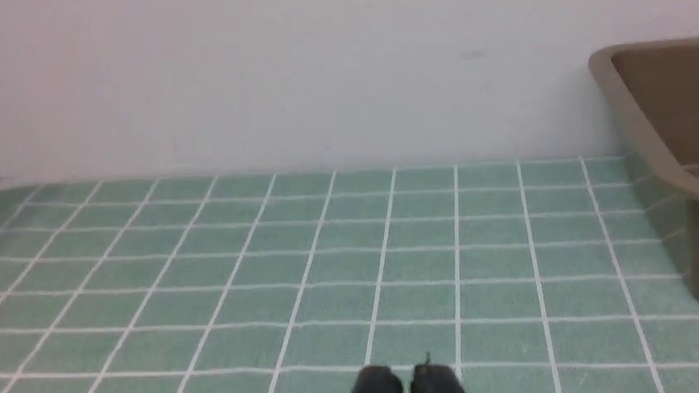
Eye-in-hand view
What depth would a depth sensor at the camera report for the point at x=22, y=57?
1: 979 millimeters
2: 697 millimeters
2
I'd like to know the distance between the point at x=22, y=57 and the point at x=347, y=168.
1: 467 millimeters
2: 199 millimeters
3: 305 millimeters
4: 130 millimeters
3
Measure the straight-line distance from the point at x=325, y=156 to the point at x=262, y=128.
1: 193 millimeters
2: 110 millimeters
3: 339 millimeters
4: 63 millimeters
4
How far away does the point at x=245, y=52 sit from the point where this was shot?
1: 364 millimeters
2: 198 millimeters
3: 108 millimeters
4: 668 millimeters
4
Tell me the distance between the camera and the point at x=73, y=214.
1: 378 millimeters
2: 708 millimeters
2
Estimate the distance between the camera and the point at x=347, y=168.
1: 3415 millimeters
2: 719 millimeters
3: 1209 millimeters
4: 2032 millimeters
2
